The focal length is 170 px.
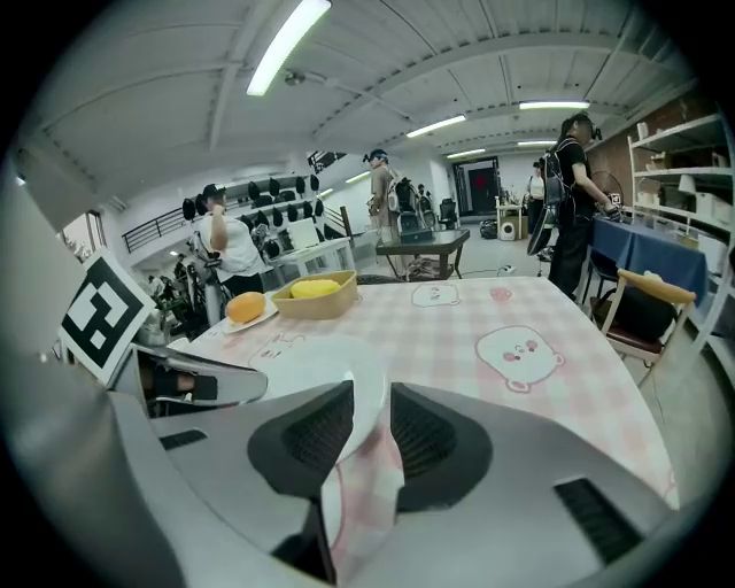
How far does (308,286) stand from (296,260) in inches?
43.95

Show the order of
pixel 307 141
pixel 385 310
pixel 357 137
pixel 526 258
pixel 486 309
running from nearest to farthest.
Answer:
pixel 486 309 < pixel 385 310 < pixel 526 258 < pixel 307 141 < pixel 357 137

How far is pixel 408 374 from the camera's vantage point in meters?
0.154

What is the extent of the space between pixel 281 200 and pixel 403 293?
2787 mm

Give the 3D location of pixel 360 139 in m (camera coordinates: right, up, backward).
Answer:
(-0.302, 3.726, -3.261)

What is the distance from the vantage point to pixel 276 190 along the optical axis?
6.836ft

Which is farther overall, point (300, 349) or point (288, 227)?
point (288, 227)

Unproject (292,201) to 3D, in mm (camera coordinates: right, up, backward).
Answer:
(-1217, 1444, -2292)

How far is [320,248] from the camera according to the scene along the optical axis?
1.429 m

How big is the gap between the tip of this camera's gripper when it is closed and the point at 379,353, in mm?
83

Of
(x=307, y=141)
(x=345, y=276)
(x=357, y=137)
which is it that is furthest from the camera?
(x=357, y=137)

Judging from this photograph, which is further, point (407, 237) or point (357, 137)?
point (357, 137)

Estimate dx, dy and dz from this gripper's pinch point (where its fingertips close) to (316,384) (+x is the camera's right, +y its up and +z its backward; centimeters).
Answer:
(-5.1, -3.7, -5.7)

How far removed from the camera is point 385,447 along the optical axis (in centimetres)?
9.9

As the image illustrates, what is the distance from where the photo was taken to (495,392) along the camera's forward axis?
0.370 feet

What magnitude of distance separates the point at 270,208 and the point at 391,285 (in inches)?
100.61

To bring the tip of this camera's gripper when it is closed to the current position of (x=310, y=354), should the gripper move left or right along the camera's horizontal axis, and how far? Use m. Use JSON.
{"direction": "left", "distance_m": 0.071}

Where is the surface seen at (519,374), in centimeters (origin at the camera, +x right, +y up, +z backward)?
(12.8, -6.8, -11.7)

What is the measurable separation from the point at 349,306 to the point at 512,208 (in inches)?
188.00

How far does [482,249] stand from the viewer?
9.537 ft

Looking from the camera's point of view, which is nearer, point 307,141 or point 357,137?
point 307,141

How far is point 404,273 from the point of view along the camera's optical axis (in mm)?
1539

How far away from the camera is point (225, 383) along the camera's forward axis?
0.108 metres

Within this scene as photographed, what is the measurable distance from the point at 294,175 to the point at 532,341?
3115 millimetres

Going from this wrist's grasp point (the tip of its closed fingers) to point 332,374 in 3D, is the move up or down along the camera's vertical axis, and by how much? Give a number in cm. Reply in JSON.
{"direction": "down", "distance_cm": 2.9}

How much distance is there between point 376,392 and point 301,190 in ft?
10.136

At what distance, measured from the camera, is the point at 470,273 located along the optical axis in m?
2.078
